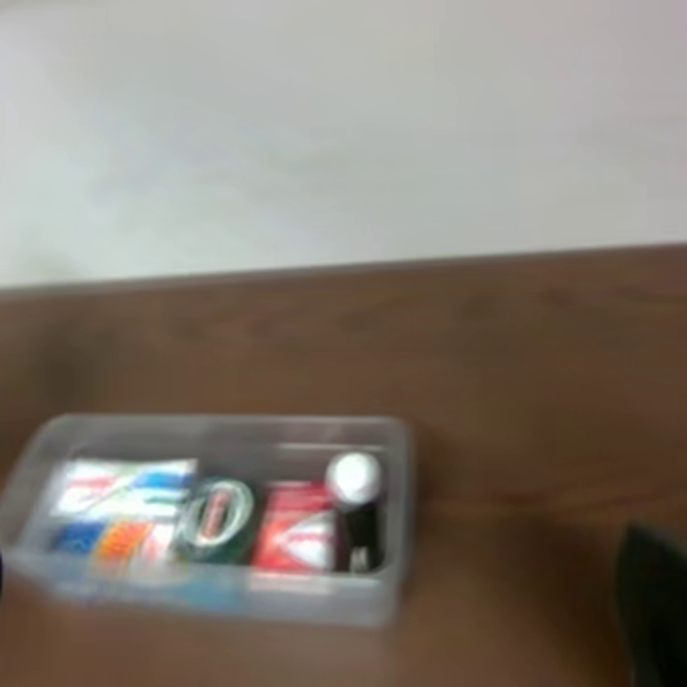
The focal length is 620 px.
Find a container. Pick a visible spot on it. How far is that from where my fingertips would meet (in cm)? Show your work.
Where the fingertips would meet: at (304, 568), depth: about 9.5 cm
Container: at (262, 449), depth: about 51.7 cm
Forward = object depth - fingertip depth = 51.7 - 9.5 = 42.2 cm
Right of the fingertips: about -3.6 cm
Down from the fingertips: about 5.5 cm
Distance = sqrt(forward^2 + right^2 + down^2) = sqrt(42.2^2 + (-3.6)^2 + 5.5^2) = 42.7 cm
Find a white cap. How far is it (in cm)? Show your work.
Pixel: (355, 478)
Edges: (327, 478), (380, 478)
Size in pixels = 380 - 327 = 53 px
Physical size: about 3.6 cm
Depth = focal length * physical size / size in pixels = 620 * 3.6 / 53 = 42.1 cm
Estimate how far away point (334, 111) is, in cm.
62.8
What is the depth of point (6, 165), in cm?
72.9
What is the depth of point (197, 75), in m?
0.620
